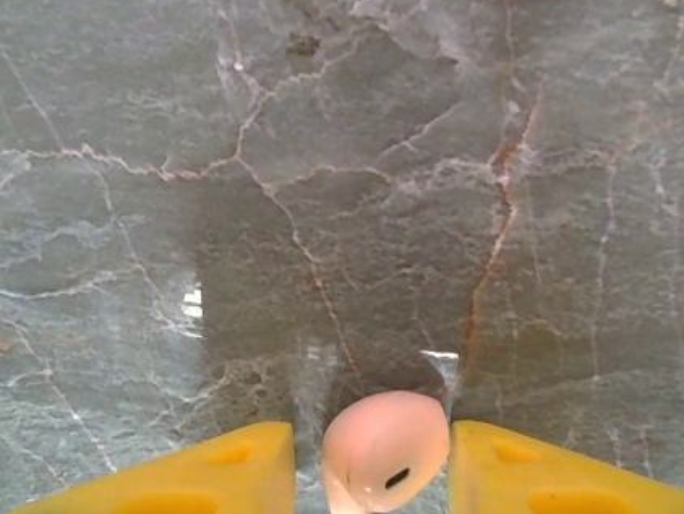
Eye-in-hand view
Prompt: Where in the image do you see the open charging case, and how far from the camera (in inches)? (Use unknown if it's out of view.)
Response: unknown

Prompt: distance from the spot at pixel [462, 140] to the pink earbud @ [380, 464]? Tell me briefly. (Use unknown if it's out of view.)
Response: 1.8 in or so.

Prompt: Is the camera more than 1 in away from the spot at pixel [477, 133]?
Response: Yes.

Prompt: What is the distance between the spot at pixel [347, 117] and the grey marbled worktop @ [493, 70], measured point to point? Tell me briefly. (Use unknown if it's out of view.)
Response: Estimated: 0.7 in.

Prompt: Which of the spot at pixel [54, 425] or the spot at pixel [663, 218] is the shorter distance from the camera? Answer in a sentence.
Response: I'd say the spot at pixel [663, 218].

